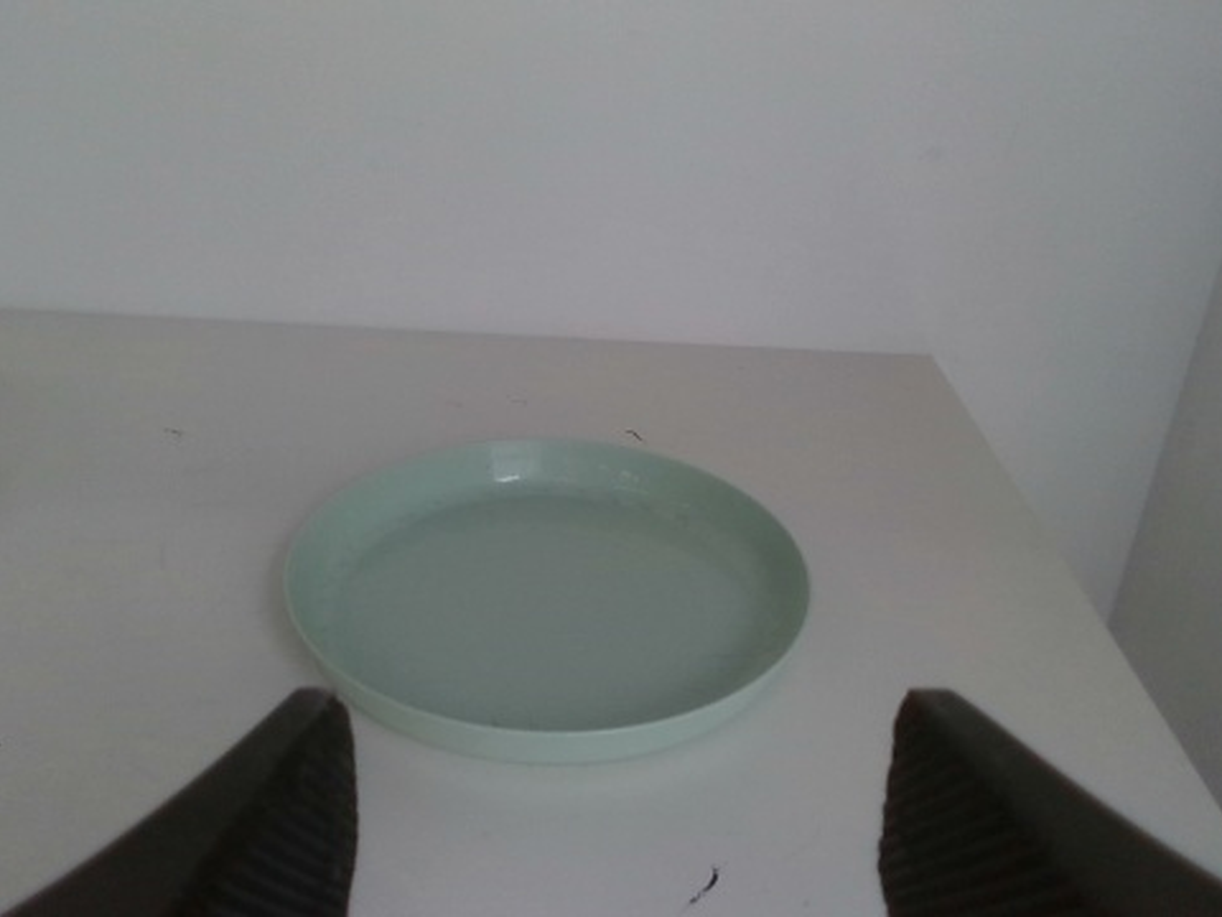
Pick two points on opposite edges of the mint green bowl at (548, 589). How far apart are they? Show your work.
Real size ≈ 17.9 cm
Opposite edges: (288, 602), (805, 602)
Size in pixels = 805 - 288 = 517 px
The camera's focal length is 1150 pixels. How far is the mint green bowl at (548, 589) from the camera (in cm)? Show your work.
Depth = focal length × real size / size in pixels = 1150 × 17.9 / 517 = 39.8 cm
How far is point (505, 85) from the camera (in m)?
0.59
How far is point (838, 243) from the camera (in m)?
0.63
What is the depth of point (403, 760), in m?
0.35
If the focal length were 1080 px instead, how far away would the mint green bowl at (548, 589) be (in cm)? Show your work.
Depth = focal length × real size / size in pixels = 1080 × 17.9 / 517 = 37.4 cm
